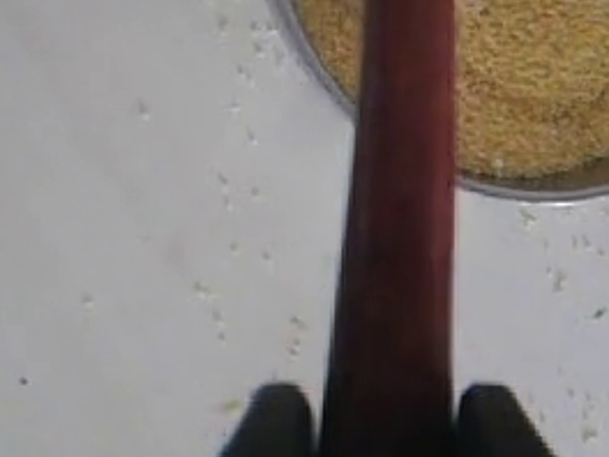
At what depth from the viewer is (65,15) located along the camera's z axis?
28.5cm

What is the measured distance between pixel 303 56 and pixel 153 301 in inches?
3.82

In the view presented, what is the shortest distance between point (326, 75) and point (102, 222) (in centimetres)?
8.8

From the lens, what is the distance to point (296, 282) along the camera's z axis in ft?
1.026

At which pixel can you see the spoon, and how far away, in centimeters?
(404, 8), 10.5 centimeters

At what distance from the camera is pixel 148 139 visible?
11.67 inches

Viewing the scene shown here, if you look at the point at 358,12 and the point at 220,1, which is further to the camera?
the point at 220,1

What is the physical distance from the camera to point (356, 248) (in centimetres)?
10.8

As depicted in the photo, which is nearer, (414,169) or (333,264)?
(414,169)

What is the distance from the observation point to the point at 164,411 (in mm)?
313

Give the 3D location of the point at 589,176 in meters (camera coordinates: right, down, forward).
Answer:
(0.066, -0.012, 0.261)

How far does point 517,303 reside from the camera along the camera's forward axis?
328 mm

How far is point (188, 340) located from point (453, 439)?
0.208 m

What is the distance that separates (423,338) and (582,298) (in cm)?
23.7

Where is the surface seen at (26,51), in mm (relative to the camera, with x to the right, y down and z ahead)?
(-68, -44, 286)

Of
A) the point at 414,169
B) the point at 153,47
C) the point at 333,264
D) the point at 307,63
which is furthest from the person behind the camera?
the point at 333,264

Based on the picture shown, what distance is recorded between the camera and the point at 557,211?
325 mm

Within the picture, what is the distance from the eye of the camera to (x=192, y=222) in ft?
0.995
